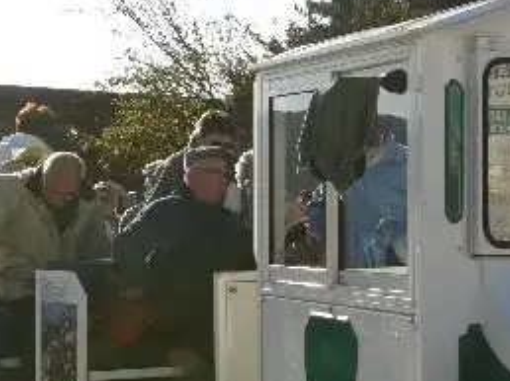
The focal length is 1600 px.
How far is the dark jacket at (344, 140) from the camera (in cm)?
510.2
